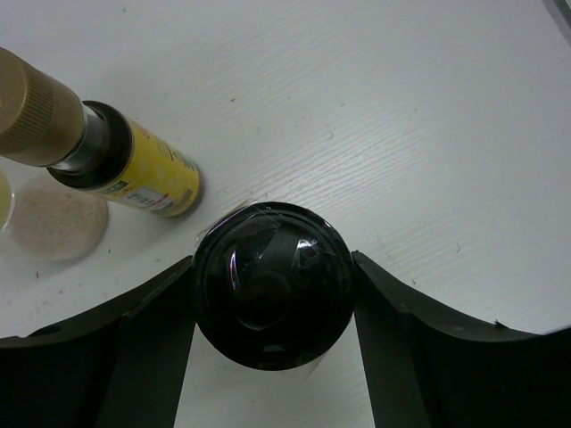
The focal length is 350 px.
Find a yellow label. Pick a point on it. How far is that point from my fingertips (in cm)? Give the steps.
Where the fingertips would meet: at (275, 262), depth: about 14.9 cm
Yellow label: at (159, 180), depth: about 17.3 cm
Forward = object depth - fingertip depth = 17.3 - 14.9 = 2.4 cm
Right of the fingertips: about -5.8 cm
Down from the fingertips: about -3.7 cm
Straight-line distance = sqrt(forward^2 + right^2 + down^2) = sqrt(2.4^2 + (-5.8)^2 + (-3.7)^2) = 7.3 cm
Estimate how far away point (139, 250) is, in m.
0.240
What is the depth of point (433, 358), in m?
0.064
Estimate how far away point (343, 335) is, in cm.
23.1
